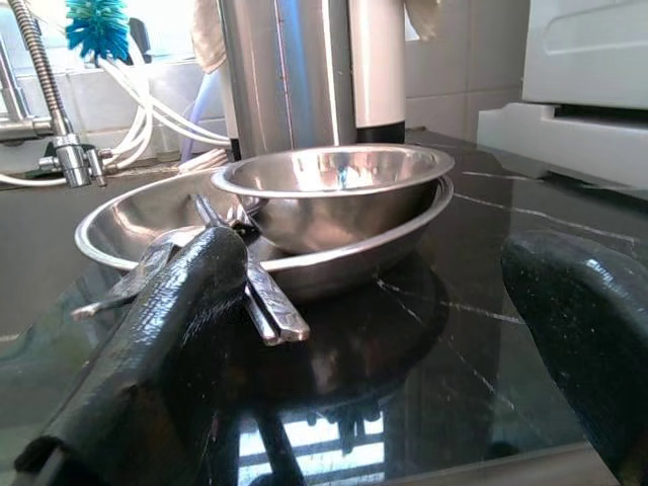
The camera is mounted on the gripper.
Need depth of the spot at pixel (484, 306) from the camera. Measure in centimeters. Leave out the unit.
16.1
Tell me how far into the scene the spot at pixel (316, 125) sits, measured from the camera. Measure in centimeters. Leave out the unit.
35.5
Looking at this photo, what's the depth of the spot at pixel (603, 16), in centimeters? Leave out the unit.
36.2
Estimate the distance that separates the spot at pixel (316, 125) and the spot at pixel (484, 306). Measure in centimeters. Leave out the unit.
24.1
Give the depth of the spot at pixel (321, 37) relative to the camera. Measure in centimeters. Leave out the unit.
33.0
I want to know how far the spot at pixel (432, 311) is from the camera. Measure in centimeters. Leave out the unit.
16.2
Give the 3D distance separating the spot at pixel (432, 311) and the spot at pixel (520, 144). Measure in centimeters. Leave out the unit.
39.2
